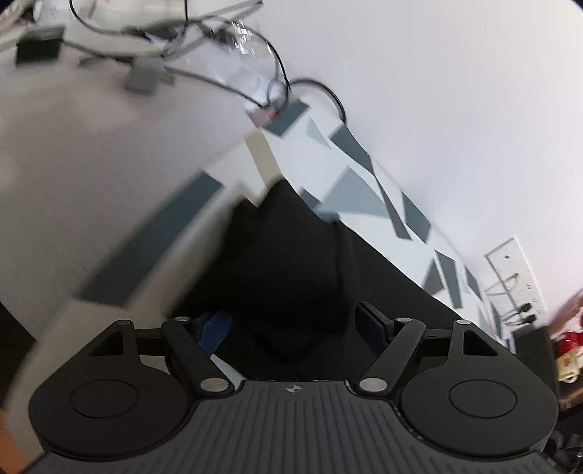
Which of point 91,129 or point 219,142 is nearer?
point 91,129

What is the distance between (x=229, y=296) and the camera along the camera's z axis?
0.457 ft

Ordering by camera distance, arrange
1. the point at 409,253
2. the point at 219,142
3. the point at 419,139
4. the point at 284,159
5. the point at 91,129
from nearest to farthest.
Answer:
the point at 91,129 < the point at 219,142 < the point at 284,159 < the point at 409,253 < the point at 419,139

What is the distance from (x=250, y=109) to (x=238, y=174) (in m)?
0.139

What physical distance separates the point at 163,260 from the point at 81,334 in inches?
2.88

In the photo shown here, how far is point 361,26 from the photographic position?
1.197 ft

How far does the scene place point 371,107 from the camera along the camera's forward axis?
0.461 metres

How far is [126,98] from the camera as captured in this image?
18.7cm

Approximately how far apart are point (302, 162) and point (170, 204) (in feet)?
0.710

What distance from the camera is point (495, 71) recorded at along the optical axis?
326 millimetres

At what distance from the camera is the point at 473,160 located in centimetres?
45.3

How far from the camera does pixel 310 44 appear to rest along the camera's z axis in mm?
411

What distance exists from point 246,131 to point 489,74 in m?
0.463

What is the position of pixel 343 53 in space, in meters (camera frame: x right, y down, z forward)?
(0.094, -0.354, 0.408)

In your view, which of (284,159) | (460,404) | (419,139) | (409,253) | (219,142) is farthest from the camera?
(419,139)

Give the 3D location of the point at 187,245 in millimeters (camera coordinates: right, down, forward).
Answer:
(-73, 0, 180)

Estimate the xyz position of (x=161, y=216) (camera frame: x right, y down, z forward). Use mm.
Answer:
(-91, -20, 174)

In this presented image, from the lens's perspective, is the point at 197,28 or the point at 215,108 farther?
the point at 197,28

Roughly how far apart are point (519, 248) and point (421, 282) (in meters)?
0.409

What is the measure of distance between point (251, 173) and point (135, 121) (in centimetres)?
12.8

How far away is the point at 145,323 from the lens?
0.136 metres

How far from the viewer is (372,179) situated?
18.09 inches

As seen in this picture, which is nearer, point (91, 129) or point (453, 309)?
point (91, 129)
